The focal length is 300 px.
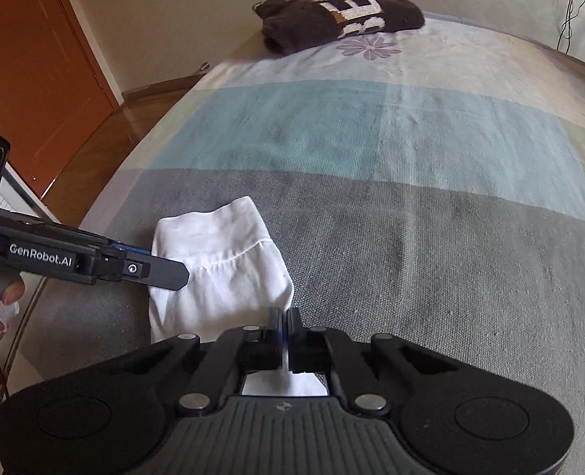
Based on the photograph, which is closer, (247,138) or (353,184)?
(353,184)

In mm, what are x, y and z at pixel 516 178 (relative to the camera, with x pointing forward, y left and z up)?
(196, -189, 51)

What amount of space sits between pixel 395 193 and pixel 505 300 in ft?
0.361

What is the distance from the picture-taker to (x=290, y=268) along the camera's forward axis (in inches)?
7.50

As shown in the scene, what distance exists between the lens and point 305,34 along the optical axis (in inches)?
15.85

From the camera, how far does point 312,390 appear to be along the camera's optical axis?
13.0 centimetres

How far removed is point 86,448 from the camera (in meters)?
0.034

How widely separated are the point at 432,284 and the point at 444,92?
10.09 inches

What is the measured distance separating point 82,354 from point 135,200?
15.9cm

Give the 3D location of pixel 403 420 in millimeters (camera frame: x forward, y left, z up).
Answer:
(48, -22, -36)

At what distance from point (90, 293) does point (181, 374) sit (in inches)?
7.69

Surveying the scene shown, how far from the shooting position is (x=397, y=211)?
0.201 metres

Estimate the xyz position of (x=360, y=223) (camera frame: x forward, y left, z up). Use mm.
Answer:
(201, -46, 10)

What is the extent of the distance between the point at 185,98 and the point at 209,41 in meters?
1.237

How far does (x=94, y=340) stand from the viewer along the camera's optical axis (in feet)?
0.586

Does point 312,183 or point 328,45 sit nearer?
point 312,183

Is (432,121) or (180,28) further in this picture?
(180,28)

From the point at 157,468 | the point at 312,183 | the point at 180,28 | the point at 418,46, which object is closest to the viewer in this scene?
the point at 157,468

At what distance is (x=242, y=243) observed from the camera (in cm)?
19.8

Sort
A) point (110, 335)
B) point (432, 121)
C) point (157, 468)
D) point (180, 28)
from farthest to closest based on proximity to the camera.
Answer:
point (180, 28), point (432, 121), point (110, 335), point (157, 468)

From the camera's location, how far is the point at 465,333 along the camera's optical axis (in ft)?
0.457

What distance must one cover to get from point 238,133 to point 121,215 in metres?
0.148

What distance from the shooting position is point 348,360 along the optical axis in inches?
2.92
